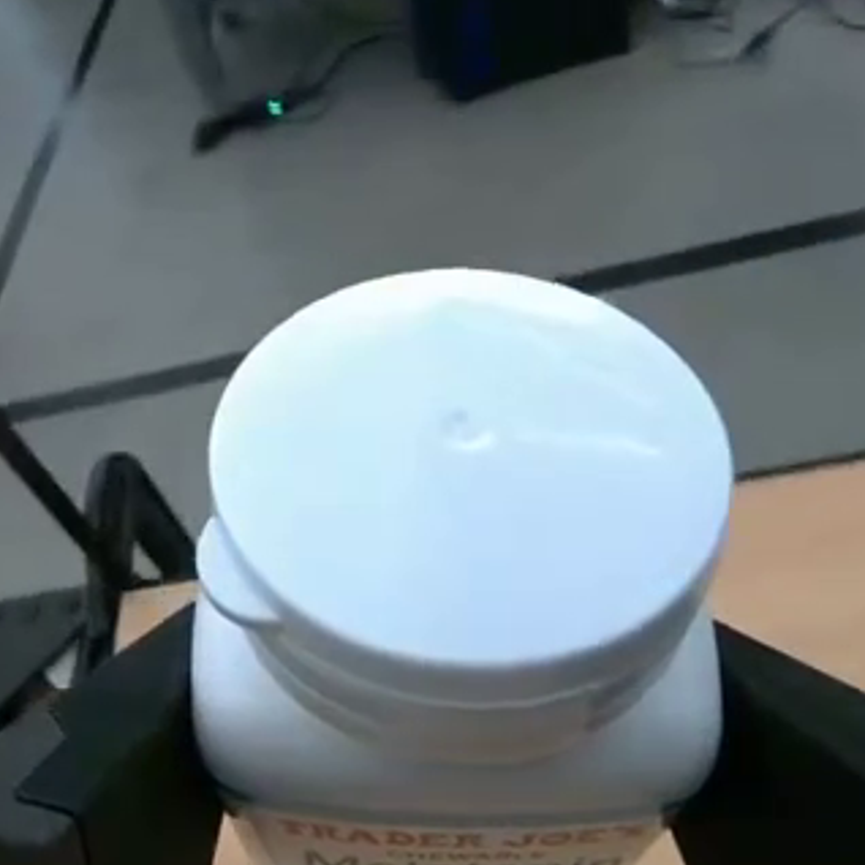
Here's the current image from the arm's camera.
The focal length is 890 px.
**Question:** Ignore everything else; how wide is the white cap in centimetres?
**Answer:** 3.7 cm

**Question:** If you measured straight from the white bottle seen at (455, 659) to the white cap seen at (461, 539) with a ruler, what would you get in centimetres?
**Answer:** 0.9 cm

